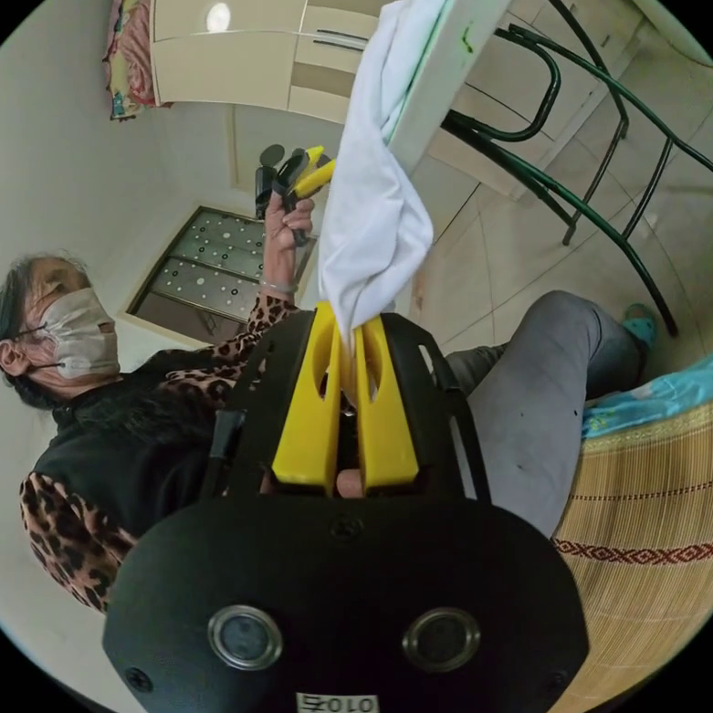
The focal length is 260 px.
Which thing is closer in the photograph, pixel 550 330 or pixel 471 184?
pixel 550 330

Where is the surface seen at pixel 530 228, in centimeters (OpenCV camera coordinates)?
(96.4, -67.5, 110.0)

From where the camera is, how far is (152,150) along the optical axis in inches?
62.80

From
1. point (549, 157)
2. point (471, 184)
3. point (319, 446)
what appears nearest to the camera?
point (319, 446)

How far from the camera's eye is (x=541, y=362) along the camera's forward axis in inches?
11.19

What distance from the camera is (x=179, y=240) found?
2.11 meters

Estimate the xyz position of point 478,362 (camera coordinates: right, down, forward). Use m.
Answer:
(0.321, 0.020, 0.631)

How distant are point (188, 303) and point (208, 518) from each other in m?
2.50

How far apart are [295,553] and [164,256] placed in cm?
293.5

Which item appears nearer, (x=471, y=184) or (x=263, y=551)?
(x=263, y=551)

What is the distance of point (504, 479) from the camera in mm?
252

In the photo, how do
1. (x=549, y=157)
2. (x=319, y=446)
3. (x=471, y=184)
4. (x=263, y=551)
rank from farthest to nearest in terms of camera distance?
1. (x=471, y=184)
2. (x=549, y=157)
3. (x=319, y=446)
4. (x=263, y=551)

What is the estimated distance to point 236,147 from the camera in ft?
5.81

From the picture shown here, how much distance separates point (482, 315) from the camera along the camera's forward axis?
144.3 centimetres

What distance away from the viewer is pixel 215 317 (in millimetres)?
2032

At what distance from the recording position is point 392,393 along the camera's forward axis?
0.08m

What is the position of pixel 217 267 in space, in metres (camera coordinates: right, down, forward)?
(-1.344, -0.838, 2.157)

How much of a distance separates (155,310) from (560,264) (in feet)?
9.56

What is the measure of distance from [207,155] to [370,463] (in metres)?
3.10

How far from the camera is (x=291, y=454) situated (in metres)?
0.07

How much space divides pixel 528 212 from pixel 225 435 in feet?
5.56

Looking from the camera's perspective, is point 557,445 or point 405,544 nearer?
point 405,544

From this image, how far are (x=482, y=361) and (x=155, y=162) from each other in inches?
137.84
